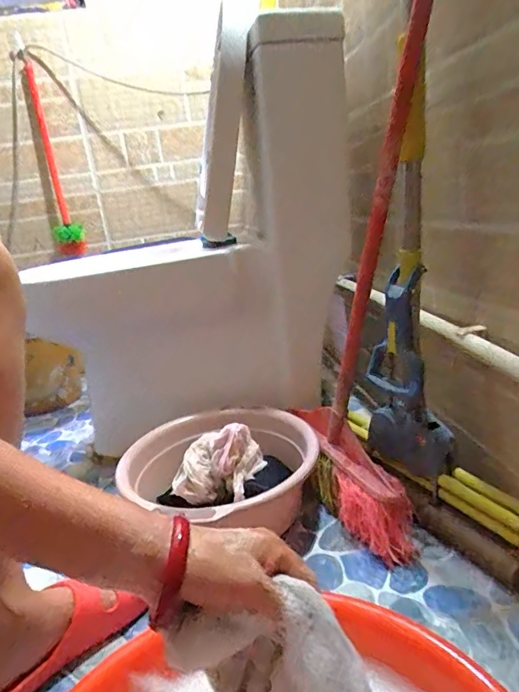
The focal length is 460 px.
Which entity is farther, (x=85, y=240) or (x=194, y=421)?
(x=85, y=240)

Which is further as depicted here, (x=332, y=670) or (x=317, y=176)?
(x=317, y=176)

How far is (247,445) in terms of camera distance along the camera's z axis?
72.3 cm

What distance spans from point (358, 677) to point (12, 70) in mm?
1512

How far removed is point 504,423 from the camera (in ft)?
1.97

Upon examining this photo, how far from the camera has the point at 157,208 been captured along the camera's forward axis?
1.34 metres

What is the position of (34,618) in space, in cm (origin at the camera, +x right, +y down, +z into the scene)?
(-23.1, 28.0, 47.6)

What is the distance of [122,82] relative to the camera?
1259mm

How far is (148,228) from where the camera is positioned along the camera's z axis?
4.421 ft

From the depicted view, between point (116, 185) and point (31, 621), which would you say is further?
point (116, 185)

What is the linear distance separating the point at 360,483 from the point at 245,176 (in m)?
0.81

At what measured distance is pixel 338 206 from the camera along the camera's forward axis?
91.6 cm

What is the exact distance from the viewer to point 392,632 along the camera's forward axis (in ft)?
1.24

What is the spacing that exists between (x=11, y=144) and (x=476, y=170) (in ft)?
4.07

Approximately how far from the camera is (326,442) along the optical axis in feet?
2.38

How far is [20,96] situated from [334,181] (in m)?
0.94

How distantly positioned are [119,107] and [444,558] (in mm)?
1313

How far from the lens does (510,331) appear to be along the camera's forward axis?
0.57 meters

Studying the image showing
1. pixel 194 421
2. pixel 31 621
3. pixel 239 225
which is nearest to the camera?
pixel 31 621

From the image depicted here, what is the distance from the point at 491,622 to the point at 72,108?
143.9cm

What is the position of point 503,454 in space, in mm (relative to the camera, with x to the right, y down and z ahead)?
(318, 142, 604)

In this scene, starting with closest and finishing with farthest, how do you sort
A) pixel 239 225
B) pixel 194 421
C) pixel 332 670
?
pixel 332 670 < pixel 194 421 < pixel 239 225

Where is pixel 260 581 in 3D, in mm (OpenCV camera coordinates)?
(1, 156, 307)
